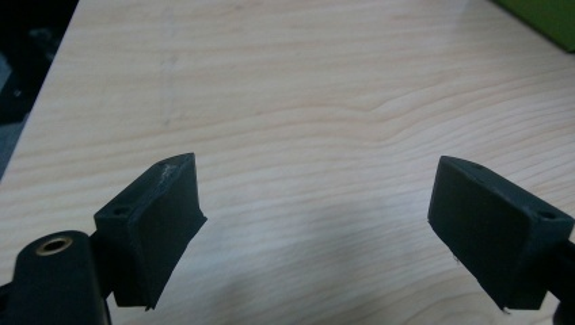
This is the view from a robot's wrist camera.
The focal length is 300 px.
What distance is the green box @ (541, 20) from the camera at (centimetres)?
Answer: 23.3 centimetres.
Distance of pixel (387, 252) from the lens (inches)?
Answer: 5.0 inches.
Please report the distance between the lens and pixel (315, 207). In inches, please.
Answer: 5.5 inches.
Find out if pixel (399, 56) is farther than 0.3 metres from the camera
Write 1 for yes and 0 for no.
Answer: 0
